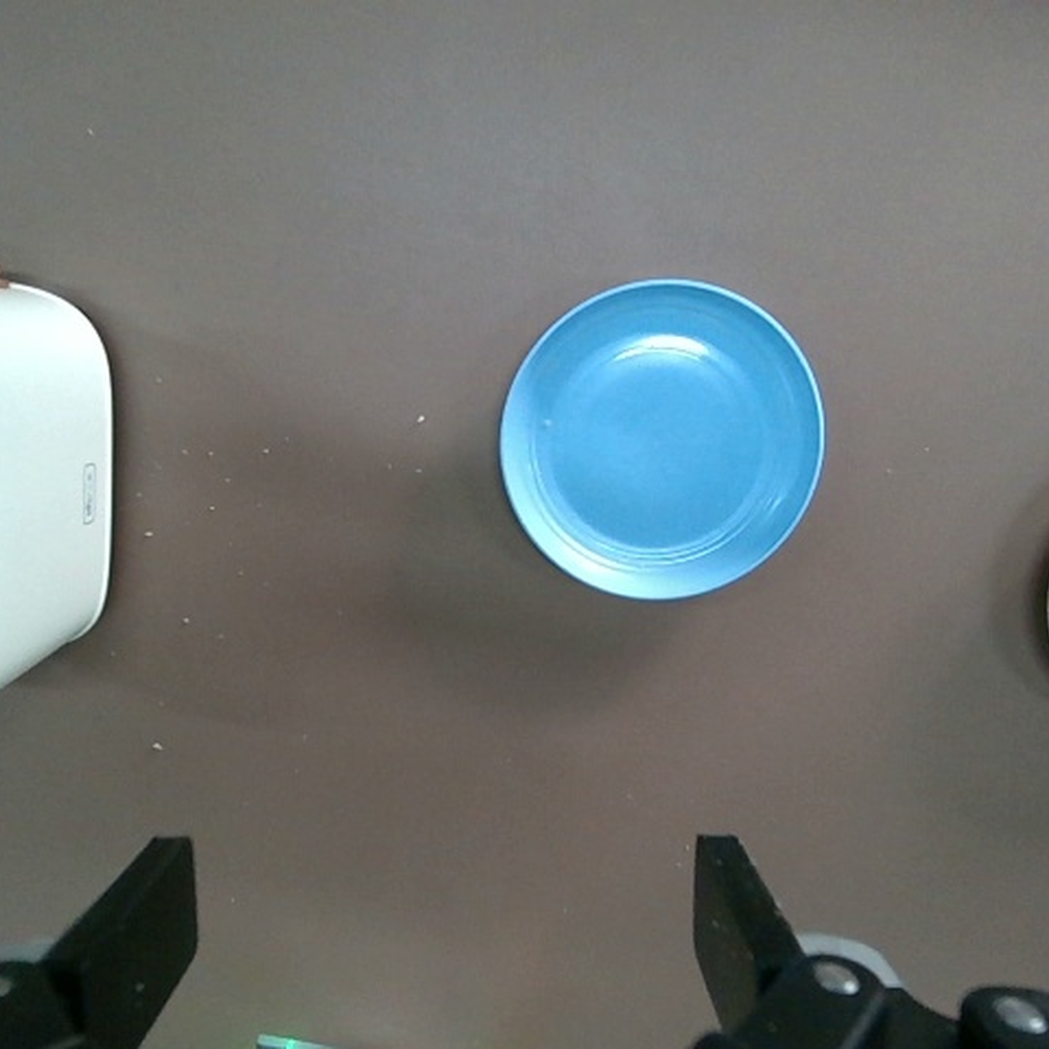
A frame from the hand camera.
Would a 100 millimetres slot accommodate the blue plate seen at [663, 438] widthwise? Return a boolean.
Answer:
False
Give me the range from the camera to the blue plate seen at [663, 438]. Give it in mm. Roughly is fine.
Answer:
539
